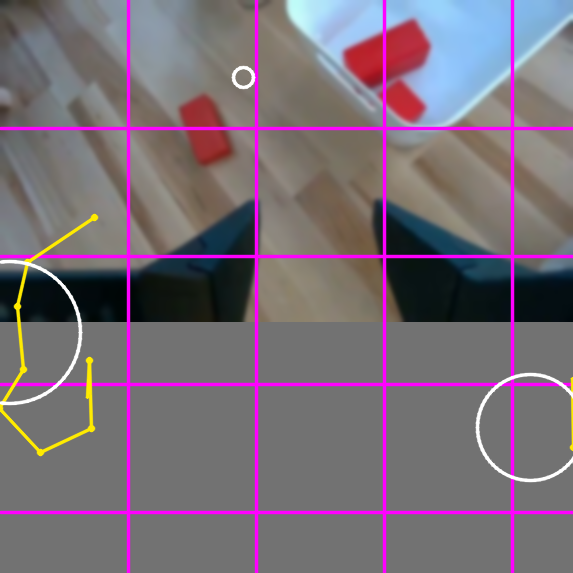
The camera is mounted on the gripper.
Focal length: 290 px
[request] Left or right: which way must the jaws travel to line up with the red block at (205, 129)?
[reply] left
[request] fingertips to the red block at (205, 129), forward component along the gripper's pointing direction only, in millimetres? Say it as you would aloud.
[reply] one hundred sixty-eight millimetres
